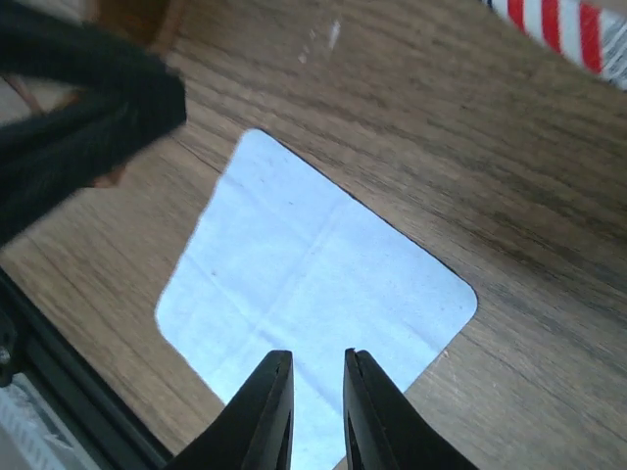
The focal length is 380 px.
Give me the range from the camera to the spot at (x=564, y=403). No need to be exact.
Close to 5 inches.

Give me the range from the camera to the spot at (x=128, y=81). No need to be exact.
Close to 4 inches.

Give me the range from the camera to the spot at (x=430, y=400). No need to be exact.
Close to 6 inches.

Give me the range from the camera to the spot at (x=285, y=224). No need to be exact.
Close to 7 inches.

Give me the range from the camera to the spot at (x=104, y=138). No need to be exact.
Close to 4 inches.

